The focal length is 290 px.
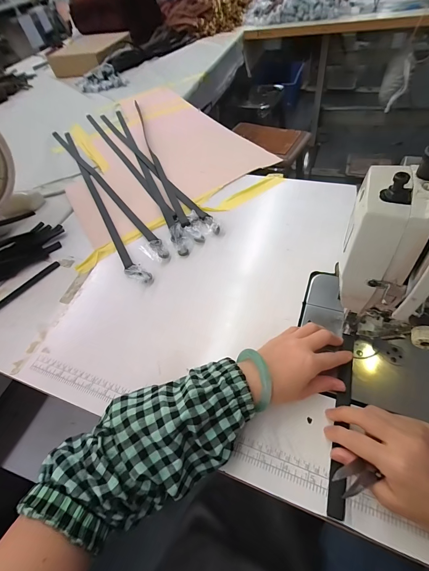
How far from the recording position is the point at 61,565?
9.09 inches

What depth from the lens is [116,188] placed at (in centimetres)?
63.9

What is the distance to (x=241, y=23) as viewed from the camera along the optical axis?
51.78 inches

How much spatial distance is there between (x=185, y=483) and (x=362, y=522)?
0.170m

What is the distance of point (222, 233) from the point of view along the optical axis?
0.522m

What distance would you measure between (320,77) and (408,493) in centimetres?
176.5

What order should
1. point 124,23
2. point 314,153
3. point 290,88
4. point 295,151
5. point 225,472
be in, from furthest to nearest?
point 290,88
point 314,153
point 124,23
point 295,151
point 225,472

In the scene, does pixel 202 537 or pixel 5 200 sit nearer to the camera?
pixel 202 537

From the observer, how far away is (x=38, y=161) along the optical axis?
863 mm

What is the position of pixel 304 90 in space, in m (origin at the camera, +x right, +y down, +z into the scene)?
(0.685, -1.491, 2.191)

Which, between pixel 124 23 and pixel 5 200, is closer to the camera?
pixel 5 200

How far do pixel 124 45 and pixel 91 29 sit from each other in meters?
0.316

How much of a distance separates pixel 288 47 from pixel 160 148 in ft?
6.085

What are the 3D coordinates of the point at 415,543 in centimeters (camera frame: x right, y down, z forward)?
(18.0, 23.1, 25.7)

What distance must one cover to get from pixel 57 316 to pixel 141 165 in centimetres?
41.1

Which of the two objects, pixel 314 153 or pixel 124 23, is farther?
pixel 314 153

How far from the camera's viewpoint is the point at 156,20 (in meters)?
1.388

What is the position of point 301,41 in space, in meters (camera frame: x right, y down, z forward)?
(0.569, -1.602, 1.884)

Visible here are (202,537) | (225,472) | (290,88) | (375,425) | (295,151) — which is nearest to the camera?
(375,425)

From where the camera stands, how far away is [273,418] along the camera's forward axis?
329 mm

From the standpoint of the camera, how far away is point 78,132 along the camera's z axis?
2.864ft

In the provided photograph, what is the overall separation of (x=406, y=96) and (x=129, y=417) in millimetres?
1819

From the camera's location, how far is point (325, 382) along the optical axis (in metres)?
0.329
